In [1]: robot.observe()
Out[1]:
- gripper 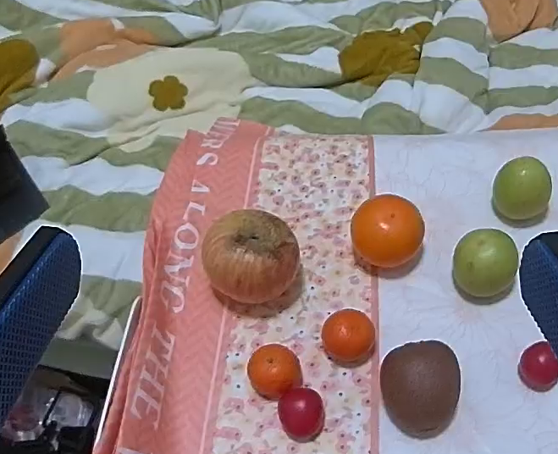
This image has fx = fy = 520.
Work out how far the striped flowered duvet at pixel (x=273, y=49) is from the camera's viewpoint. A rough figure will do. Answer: ~36 inches
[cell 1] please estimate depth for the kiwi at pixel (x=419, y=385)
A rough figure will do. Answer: ~12 inches
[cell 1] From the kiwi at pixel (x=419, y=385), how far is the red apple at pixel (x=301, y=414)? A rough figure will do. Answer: ~3 inches
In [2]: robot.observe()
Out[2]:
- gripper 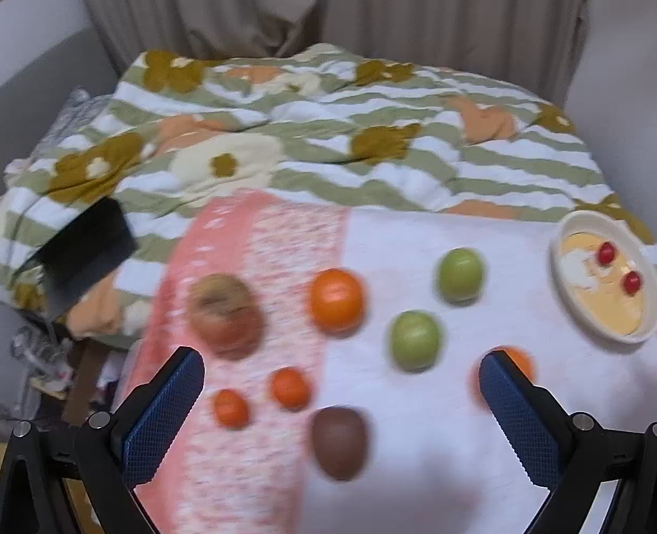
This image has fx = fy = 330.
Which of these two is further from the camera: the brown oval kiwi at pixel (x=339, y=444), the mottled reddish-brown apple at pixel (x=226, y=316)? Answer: the mottled reddish-brown apple
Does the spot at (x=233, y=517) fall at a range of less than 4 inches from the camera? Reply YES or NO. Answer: NO
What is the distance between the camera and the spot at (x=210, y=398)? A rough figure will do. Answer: ~11 inches
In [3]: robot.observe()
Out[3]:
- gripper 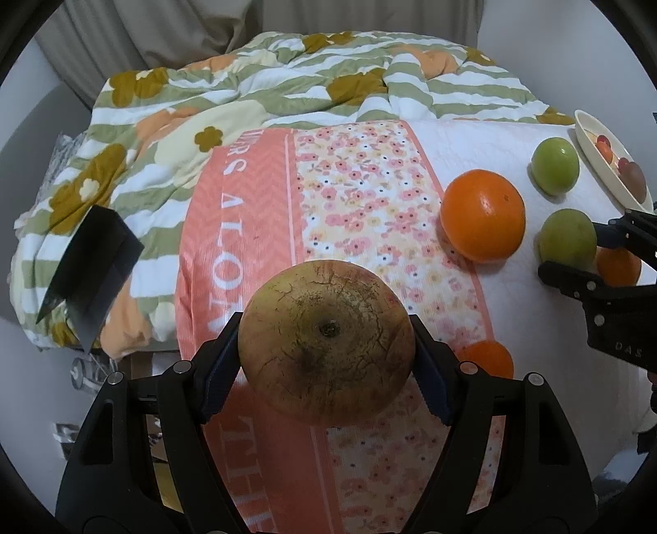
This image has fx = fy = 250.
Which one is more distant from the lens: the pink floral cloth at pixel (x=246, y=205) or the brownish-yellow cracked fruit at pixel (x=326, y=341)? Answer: the pink floral cloth
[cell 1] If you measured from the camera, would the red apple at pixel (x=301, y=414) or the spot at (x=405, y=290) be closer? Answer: the red apple at pixel (x=301, y=414)
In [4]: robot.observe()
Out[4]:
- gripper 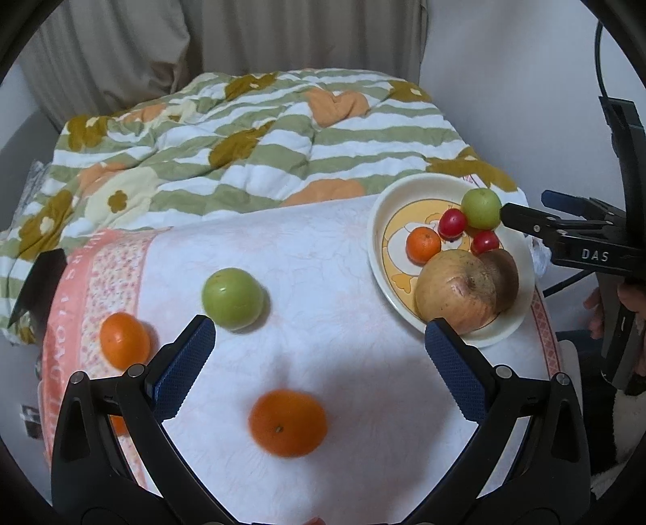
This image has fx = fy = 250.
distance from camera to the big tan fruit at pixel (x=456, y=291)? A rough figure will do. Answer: ~6 inches
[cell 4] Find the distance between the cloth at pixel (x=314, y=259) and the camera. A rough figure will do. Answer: ~10 inches
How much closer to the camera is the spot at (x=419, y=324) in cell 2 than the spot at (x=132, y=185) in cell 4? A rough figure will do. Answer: 10 inches
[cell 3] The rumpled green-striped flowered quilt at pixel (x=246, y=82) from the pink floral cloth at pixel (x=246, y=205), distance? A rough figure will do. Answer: ~26 inches
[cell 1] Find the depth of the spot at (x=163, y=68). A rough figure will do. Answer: ~33 inches
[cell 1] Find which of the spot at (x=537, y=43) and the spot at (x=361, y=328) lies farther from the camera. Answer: the spot at (x=537, y=43)
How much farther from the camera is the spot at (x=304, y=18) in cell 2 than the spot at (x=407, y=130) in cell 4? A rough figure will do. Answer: 12 inches
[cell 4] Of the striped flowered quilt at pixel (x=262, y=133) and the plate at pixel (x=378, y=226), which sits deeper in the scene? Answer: the striped flowered quilt
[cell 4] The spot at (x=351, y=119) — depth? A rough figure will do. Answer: ~28 inches
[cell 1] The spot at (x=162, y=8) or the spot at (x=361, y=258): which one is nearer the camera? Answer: the spot at (x=361, y=258)
